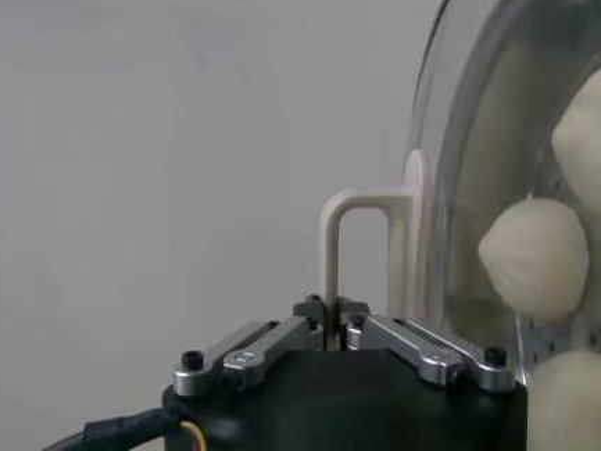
Q1. What's the grasp width for the steamed baozi near [533, 247]?
A1. 2.4 in

